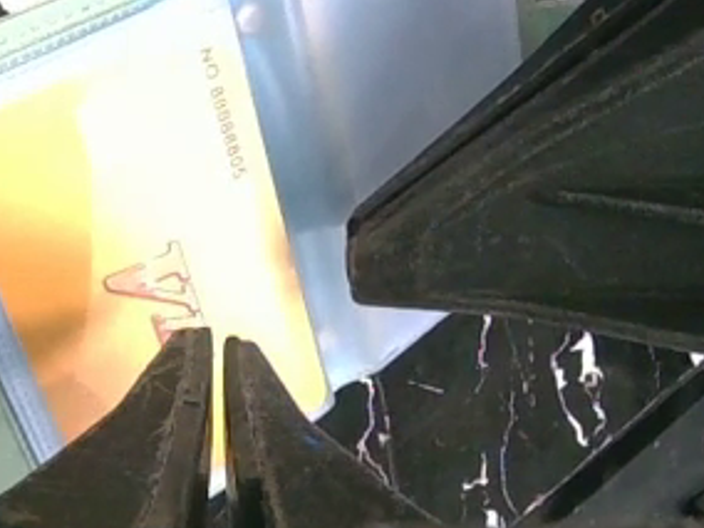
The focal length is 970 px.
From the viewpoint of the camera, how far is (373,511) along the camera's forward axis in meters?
0.082

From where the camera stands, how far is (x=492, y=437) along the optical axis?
27.6 centimetres

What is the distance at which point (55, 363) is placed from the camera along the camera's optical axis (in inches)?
6.73

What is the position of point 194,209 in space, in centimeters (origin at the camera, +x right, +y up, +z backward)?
(-3.0, 1.0, -18.1)

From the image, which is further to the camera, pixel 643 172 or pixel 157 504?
pixel 643 172

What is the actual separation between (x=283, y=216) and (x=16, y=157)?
0.059 metres

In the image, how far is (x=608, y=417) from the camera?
318 millimetres

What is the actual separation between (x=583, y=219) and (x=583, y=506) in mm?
192

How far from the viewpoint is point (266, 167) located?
0.625 feet

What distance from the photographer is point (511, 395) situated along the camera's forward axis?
0.277m

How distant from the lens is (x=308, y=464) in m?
0.093

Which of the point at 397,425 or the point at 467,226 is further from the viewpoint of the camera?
the point at 397,425

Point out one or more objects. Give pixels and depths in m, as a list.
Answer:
- tan-orange credit card [73, 209]: 0.164 m

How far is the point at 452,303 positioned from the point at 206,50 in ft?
0.207

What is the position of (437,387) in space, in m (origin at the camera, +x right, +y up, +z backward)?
(0.021, -0.031, -0.253)

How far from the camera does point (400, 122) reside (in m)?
0.213

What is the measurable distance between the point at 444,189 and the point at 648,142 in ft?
0.103

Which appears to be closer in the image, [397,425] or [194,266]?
[194,266]
